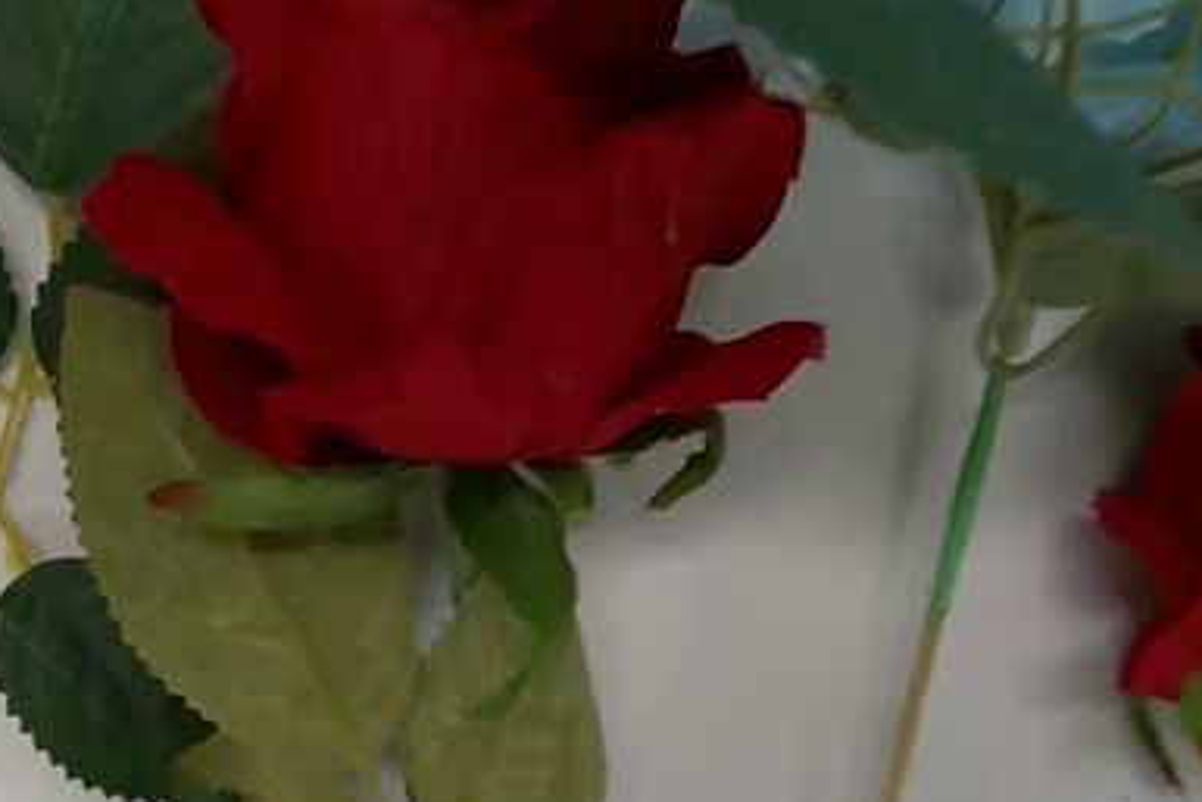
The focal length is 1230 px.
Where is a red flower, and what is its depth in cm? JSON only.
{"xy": [401, 204], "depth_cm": 13.3}
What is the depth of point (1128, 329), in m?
0.223
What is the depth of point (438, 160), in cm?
13.2
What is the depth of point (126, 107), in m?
0.176
